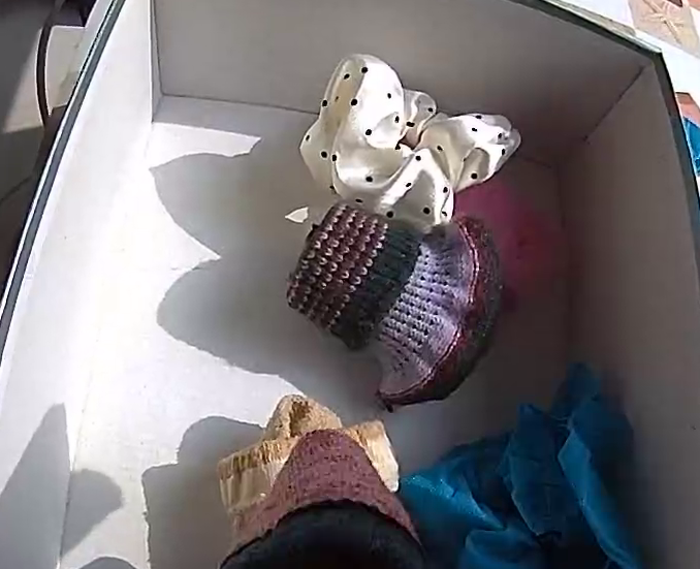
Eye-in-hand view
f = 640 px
**The spot at pixel (56,522) vs the spot at pixel (268,175): is the first one nearer the camera? (Y/N)**
Y

**The spot at pixel (141,35) vs the spot at pixel (478,78): is the first one nearer the camera? (Y/N)**
Y

**The spot at pixel (251,279) vs the spot at pixel (697,68): is the first one nearer the camera? (Y/N)**
Y

**what's the real distance the spot at pixel (617,310) to the spot at pixel (56,522)
Give it in inches. Round it. Reply in plain English.**
The distance is about 9 inches.

**what depth is the spot at pixel (617,310) at
Give it in inches. Round it. Reply in plain English.**
About 9 inches from the camera.

**Let me check the distance from the spot at pixel (268,175) to the spot at pixel (251,279). Give it in inches. Round it. Reply in plain English.**
I get 2 inches.

